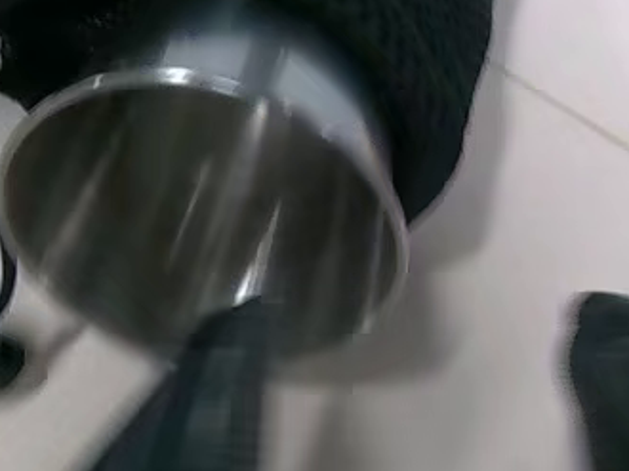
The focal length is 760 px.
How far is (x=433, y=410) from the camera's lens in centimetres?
13.0

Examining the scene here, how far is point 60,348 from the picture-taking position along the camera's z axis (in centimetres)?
13.2

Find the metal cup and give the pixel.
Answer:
(201, 176)

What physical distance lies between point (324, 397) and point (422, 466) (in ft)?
0.066

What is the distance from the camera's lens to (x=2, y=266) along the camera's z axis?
0.460 feet

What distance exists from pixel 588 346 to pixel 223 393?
0.042 m

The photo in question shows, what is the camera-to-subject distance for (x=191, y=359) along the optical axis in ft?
0.255

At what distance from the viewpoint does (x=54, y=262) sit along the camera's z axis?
12.8 centimetres

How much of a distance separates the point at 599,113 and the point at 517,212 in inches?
1.88

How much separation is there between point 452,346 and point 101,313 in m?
0.064

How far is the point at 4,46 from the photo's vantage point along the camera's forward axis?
13.9 centimetres

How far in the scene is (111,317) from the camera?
13.4 centimetres

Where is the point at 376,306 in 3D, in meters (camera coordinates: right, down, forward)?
(0.010, 0.011, 0.121)

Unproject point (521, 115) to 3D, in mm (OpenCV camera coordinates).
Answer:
(53, -31, 192)

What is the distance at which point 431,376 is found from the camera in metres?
0.135
